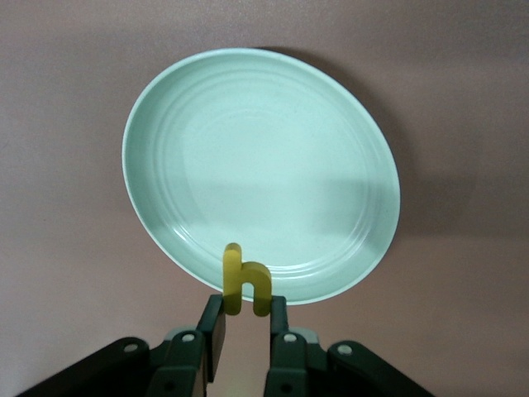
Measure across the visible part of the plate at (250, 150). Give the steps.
Real size ≈ 19.2 cm
Edge pixels: (122, 146), (399, 201)
Apparent size = √((399 − 122)² + (201 − 146)²) = 282 px
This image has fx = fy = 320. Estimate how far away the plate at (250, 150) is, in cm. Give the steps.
Distance = focal length × real size ÷ apparent size = 320 × 19.2 ÷ 282 = 21.8 cm
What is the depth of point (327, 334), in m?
0.317
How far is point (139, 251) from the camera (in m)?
0.328
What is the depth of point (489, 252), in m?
0.226
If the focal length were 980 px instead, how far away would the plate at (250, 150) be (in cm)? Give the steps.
Distance = focal length × real size ÷ apparent size = 980 × 19.2 ÷ 282 = 66.7 cm
